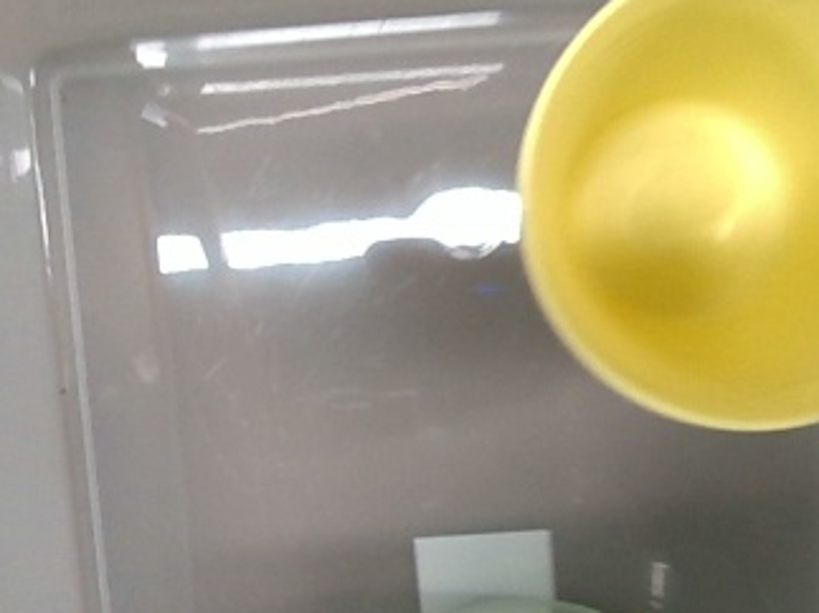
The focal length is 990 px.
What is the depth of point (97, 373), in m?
0.262
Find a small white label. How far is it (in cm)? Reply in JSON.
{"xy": [485, 568], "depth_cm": 25.8}
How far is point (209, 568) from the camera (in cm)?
26.6
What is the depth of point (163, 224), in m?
0.254
